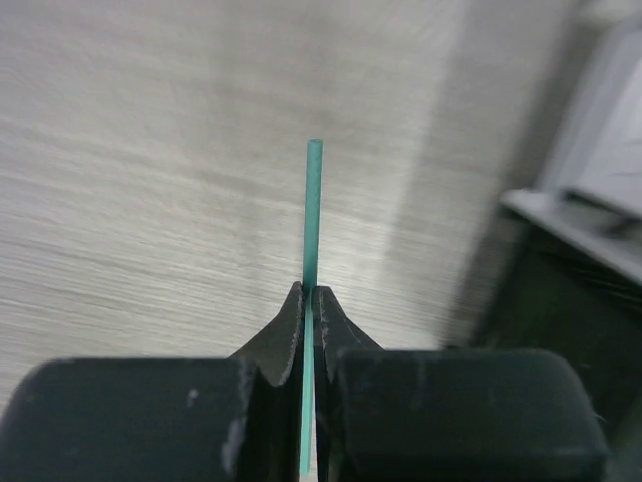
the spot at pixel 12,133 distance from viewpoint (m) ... 0.21
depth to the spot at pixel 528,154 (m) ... 0.22
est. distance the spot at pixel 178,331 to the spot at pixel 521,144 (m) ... 0.24
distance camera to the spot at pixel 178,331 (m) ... 0.25
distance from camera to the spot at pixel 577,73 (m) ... 0.20
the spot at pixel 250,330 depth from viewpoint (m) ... 0.26
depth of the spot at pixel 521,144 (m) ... 0.22
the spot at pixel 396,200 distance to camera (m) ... 0.23
